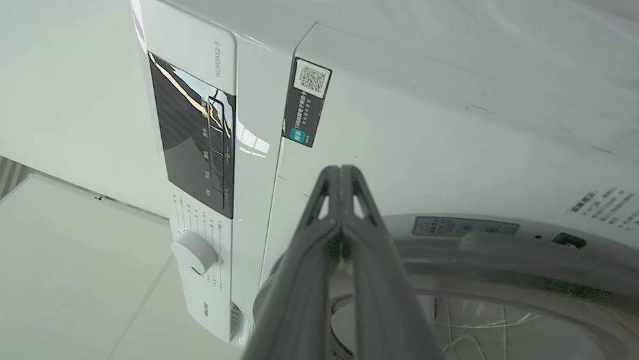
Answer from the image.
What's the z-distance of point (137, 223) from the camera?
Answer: approx. 158.3 cm
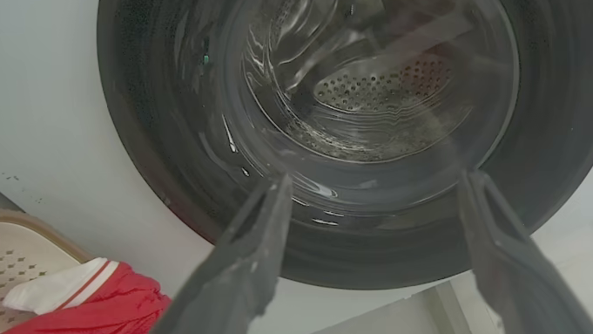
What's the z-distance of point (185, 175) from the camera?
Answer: approx. 49.5 cm
